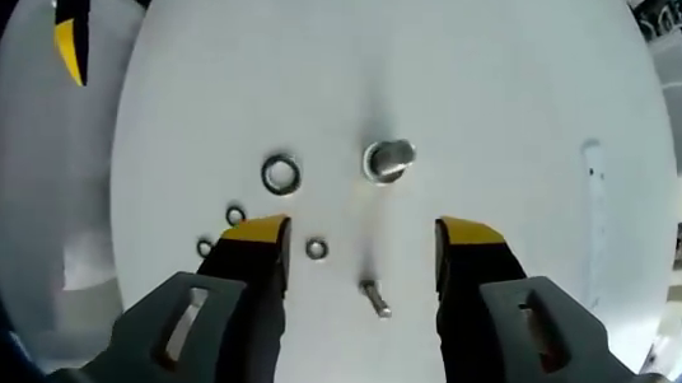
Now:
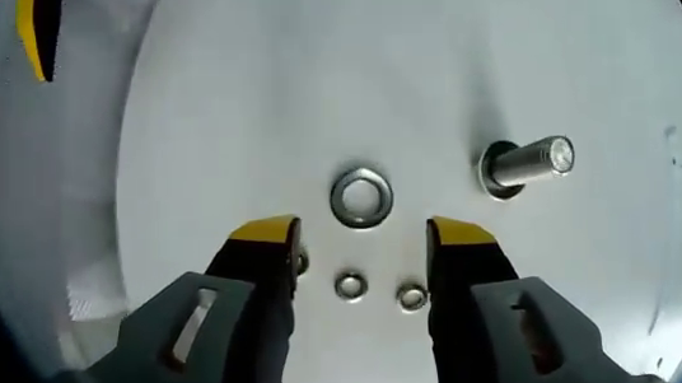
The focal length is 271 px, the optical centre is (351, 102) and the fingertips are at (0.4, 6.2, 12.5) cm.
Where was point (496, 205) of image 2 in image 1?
[378, 188]
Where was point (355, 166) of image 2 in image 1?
[279, 152]
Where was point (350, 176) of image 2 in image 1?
[275, 159]
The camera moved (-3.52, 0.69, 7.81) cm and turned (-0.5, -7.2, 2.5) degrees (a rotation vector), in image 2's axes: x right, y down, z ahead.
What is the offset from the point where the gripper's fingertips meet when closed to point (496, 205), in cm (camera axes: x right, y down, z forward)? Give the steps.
Match in image 1: (378, 188)
Lens distortion: too large to triangulate
Depth by eye ≈ 14.5 cm
Right of the camera ≈ 9.2 cm
Down from the camera ≈ 6.6 cm
Offset = (right, down, depth) − fingertips = (9.2, 6.6, 14.5) − (0.4, 6.2, 12.5) = (8.8, 0.4, 2.0) cm
Is that point where the fingertips would close? no
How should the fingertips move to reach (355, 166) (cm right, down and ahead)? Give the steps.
Match in image 1: (279, 152)
Lens distortion: too large to triangulate
Depth by eye ≈ 15.6 cm
Right of the camera = (x − centre x) × depth ÷ focal length = (355 − 351) × 15.6 ÷ 271 = 0.2 cm
Down from the camera = (y − centre y) × depth ÷ focal length = (166 − 102) × 15.6 ÷ 271 = 3.7 cm
Offset = (right, down, depth) − fingertips = (0.2, 3.7, 15.6) − (0.4, 6.2, 12.5) = (-0.2, -2.5, 3.1) cm
Is that point where the fingertips would close? no
